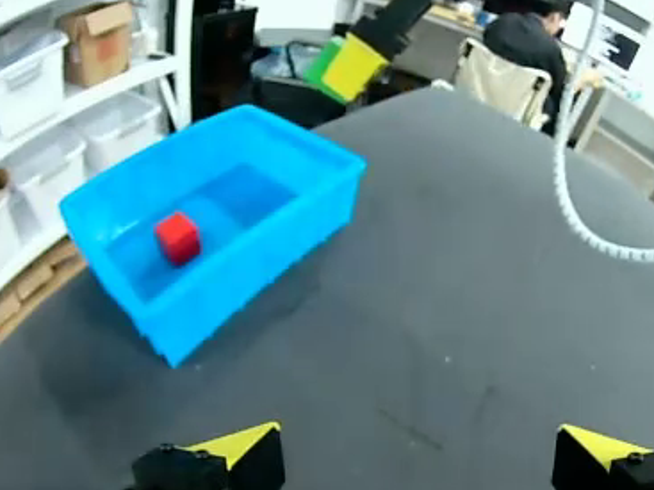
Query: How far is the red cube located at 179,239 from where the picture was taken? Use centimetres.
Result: About 29.5 centimetres from the camera.
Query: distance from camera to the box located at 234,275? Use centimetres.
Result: Maybe 26.0 centimetres.
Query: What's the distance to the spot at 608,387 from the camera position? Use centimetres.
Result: 25.3 centimetres from the camera.
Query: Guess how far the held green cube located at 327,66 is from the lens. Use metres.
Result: Maybe 0.166 metres.
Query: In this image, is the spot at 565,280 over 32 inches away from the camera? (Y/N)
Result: N
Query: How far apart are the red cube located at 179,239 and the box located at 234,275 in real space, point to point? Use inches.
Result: About 2.8 inches.
